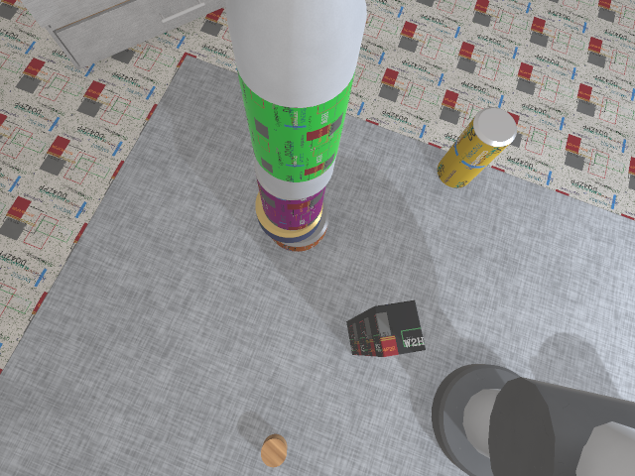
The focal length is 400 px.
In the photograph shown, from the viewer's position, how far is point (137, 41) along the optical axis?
1.326 m

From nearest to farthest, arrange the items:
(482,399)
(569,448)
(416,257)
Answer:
(569,448), (482,399), (416,257)

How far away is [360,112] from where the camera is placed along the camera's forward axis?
52.34 inches

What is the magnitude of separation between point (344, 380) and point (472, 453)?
16.8 cm

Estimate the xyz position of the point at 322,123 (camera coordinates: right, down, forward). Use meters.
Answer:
(0.004, -0.076, 0.264)

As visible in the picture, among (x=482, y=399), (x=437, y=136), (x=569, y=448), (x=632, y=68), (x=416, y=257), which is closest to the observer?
(x=569, y=448)

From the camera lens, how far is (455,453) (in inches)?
18.29

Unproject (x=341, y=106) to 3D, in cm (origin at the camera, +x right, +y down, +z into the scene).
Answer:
(1.6, -8.7, 26.4)

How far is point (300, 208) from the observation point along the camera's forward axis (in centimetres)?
41.4

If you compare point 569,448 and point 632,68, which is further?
point 632,68

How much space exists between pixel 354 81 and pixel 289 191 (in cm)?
111.8

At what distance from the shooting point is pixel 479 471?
461 millimetres

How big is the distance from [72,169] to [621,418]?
138.2 cm

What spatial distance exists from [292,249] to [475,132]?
271mm

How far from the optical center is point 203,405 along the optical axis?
0.495 m

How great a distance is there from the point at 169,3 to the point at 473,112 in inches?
41.53

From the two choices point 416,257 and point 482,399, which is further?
point 416,257

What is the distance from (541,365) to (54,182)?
1.323 metres

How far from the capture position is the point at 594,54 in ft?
4.762

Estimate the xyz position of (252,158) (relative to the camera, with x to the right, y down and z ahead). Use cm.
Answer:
(-9.6, -11.8, 58.9)

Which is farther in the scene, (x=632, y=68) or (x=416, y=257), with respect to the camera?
(x=632, y=68)

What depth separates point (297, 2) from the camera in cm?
18.1

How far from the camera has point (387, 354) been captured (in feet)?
1.110
